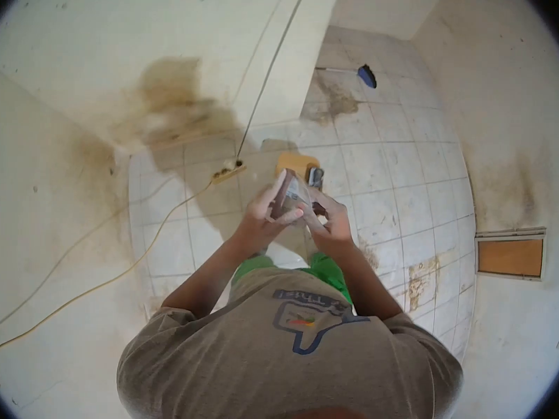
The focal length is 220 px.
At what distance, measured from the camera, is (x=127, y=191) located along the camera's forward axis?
1.312m

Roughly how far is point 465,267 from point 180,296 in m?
2.366

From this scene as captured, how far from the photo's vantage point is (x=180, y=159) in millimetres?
1379

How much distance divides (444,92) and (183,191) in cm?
281.7

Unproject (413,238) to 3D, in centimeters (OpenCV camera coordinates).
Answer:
(109.0, 23.6, 149.1)

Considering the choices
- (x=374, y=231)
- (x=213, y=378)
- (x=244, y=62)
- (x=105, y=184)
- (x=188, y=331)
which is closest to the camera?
(x=213, y=378)

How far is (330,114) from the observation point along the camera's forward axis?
1530 millimetres

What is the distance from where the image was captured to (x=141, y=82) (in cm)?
79.0

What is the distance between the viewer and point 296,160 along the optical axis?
1173 mm

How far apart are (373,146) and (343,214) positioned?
138.6cm

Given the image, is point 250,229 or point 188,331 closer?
point 188,331

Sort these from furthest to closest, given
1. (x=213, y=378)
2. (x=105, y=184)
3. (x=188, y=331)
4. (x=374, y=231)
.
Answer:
(x=374, y=231)
(x=105, y=184)
(x=188, y=331)
(x=213, y=378)

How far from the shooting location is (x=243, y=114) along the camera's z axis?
125.0cm

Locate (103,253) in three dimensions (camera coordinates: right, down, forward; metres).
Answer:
(-1.030, 0.268, 0.932)

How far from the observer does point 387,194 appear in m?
1.529

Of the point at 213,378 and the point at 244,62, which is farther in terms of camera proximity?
the point at 244,62

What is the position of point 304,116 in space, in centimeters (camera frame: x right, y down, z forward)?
(19.8, -71.8, 154.6)

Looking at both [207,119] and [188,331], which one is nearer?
[188,331]

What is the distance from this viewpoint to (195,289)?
0.389m

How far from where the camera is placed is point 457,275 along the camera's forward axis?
1.470 m

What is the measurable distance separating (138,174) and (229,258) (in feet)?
4.652

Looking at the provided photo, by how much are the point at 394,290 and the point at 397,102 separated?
1.631m

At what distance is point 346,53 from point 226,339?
7.326ft
